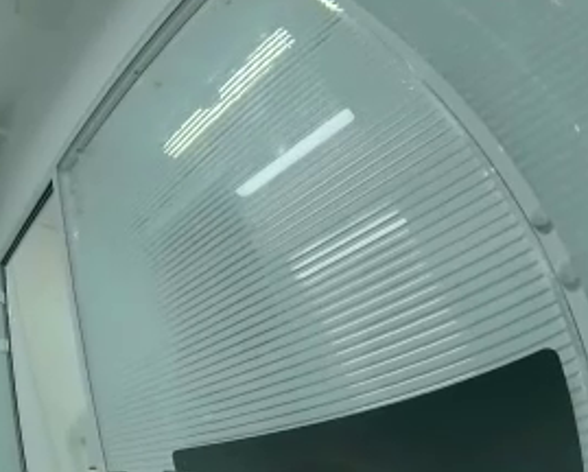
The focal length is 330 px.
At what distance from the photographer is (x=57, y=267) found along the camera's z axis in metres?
1.30

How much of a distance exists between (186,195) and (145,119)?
1.354 ft

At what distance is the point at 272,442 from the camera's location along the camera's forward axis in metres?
0.58

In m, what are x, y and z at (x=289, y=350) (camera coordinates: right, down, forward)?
(0.000, 0.229, 0.669)

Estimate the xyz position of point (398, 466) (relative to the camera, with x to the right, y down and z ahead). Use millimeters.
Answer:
(203, 356, 495)

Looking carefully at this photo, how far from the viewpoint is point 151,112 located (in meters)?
1.08

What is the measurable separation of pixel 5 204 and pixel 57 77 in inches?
33.77

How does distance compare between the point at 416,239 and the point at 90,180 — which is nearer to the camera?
the point at 416,239

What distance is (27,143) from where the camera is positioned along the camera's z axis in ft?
5.09

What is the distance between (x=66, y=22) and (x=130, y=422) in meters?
2.35

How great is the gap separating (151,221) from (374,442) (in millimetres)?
812

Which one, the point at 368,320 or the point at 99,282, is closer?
the point at 368,320

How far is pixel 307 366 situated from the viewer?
645 mm

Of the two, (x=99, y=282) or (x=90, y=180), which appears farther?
(x=90, y=180)

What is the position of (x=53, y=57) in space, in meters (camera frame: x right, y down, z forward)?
(-1.327, -1.213, 1.630)

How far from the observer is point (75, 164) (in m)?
1.28

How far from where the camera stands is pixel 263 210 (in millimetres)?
783

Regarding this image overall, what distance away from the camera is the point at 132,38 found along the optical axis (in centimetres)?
121.4

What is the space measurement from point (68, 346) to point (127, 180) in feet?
2.66

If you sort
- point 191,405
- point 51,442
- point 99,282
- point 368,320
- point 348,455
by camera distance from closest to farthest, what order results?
point 348,455, point 368,320, point 191,405, point 99,282, point 51,442

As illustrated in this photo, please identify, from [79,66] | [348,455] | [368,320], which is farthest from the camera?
[79,66]

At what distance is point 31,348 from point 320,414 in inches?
64.16

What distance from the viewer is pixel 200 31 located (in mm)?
1054
